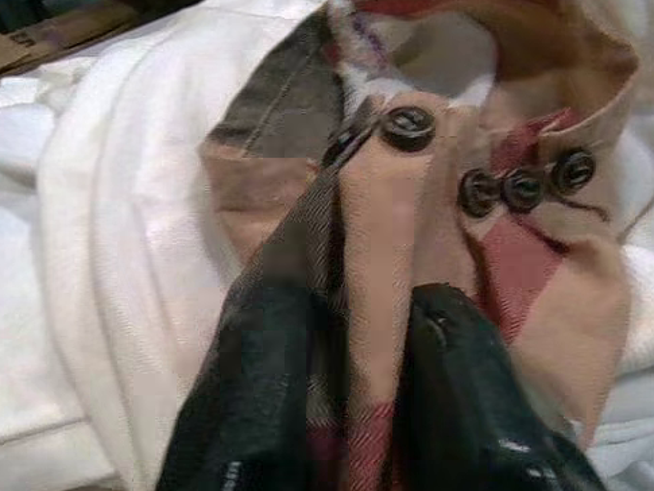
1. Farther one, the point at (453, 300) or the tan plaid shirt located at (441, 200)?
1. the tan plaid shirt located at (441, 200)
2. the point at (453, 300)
1
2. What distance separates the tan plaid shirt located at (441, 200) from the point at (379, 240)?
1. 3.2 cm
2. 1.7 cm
1
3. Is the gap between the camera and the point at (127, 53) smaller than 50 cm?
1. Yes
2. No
1
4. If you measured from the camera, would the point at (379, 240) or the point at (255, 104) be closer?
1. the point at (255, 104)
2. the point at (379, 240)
2
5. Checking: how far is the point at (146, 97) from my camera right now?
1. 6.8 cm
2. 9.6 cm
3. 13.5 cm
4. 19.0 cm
4
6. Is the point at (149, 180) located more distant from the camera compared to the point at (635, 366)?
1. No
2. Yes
2
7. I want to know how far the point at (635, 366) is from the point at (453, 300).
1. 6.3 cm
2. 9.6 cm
1
